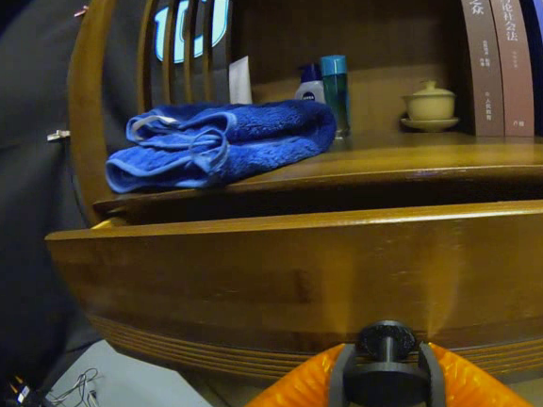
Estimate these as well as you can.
Operator: Where along the depth axis is the dark round knob seen at (386, 341), counting from the camera (centimeters)?
Robot: 11.3 cm
Operator: At what distance from the camera does the point at (297, 312) appear (centimeters)?
Robot: 13.3 cm
Operator: If I'm looking through this camera, how far away is the saucer seen at (430, 125) (centimeters)?
Robot: 35.9 cm
Operator: Is the teal bottle seen at (336, 91) nearer to the point the photo was taken from than the point at (511, 147)? (Y/N)
Robot: N
Operator: Checking: how far is the point at (300, 176) from my camera right now (centimeters)?
Robot: 19.0 cm
